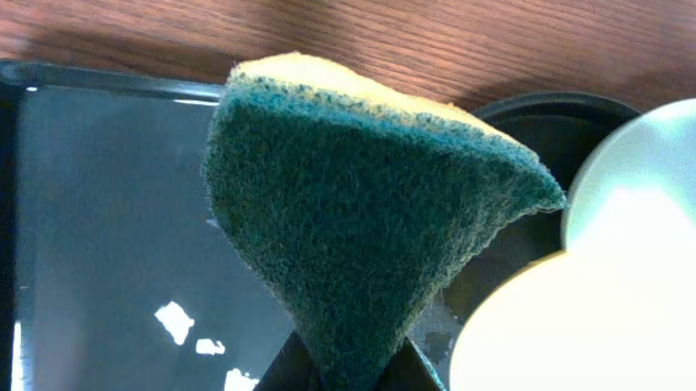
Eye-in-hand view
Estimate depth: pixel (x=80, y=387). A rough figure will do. 10 inches
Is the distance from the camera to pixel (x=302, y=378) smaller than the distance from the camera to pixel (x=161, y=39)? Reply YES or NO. YES
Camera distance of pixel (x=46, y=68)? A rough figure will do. 8 inches
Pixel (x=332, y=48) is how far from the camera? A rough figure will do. 10 inches
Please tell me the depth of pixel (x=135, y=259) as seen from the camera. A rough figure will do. 10 inches
